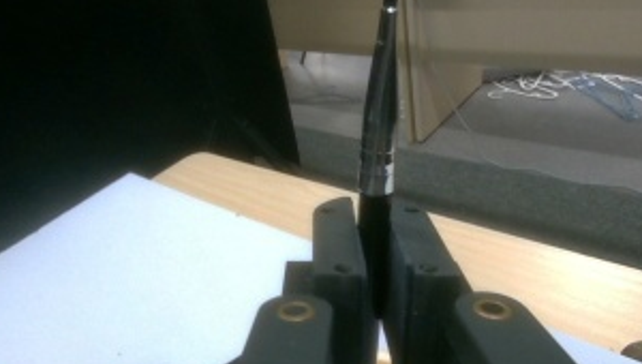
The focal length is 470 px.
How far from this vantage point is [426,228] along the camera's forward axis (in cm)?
9.4

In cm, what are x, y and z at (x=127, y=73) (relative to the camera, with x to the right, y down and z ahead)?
(-42.9, -23.9, 104.2)

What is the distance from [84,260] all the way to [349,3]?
4.771 ft

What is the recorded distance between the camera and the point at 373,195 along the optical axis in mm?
98

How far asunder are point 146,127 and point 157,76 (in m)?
0.127

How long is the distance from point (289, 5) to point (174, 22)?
768 mm

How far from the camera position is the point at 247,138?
56.58 inches

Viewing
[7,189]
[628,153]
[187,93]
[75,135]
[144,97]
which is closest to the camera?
[7,189]

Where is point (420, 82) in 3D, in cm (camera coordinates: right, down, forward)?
(35.3, -35.2, 167.1)

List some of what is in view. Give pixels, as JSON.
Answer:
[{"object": "thin black brush", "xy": [379, 118]}]

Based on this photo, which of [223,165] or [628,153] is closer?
[223,165]

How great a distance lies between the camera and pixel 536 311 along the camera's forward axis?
320mm

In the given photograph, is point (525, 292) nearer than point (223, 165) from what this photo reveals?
Yes

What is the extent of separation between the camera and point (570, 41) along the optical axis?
1.316 meters

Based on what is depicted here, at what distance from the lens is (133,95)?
1062 millimetres

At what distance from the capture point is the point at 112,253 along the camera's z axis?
436 mm

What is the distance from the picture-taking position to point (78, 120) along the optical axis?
943 mm

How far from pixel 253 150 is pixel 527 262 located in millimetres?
1174
